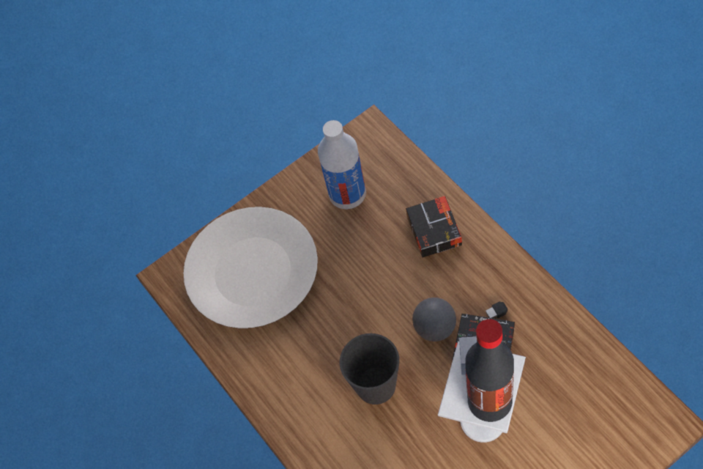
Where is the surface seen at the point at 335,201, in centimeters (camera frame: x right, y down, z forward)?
(-2.6, -5.4, 177.0)

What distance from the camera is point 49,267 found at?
105.01 inches

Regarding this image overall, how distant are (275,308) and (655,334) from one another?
1073 millimetres

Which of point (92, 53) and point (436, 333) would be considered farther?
point (92, 53)

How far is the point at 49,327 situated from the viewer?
2.585m

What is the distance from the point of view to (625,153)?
8.642 ft

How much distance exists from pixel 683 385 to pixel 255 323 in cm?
111.1

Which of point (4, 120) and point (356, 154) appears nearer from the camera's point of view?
point (356, 154)

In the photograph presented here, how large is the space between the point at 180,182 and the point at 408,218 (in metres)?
1.139

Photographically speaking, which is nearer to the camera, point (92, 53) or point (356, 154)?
point (356, 154)

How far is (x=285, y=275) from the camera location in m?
1.729

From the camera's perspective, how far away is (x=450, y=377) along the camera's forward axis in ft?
4.791

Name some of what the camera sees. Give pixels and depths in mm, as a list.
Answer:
- ball [434, 319]: 1595 mm
- plate [250, 267]: 1743 mm

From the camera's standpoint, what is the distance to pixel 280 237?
5.773 feet

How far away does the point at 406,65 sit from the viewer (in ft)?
9.329

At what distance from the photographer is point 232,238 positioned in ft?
5.807

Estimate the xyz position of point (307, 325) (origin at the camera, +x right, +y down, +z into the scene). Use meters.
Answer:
(-0.070, 0.142, 1.686)

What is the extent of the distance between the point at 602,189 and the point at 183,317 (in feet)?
4.142
